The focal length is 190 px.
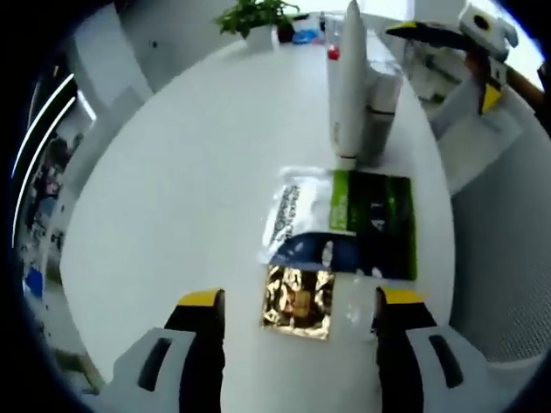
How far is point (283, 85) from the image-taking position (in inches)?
13.88

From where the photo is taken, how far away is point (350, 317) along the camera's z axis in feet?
0.436

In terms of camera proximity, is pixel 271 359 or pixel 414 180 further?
pixel 414 180

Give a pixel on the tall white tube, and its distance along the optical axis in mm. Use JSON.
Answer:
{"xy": [349, 84], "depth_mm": 106}

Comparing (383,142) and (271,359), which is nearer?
(271,359)

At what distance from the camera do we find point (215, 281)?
17.8 centimetres

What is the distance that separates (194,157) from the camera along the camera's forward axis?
287 mm

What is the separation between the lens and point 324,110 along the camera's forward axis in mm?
273

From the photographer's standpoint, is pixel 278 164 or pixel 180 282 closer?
pixel 180 282

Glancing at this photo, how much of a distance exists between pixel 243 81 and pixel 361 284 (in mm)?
522

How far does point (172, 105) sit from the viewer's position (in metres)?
0.486

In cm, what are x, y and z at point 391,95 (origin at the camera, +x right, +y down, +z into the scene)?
(9.7, -9.7, 11.5)

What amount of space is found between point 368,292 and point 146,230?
308mm

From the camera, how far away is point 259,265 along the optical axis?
17.6cm

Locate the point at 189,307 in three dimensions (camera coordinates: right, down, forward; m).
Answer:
(-0.047, 0.053, 0.080)

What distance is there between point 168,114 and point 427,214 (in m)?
0.647

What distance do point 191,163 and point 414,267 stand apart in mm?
335

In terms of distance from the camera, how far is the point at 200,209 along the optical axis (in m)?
0.229
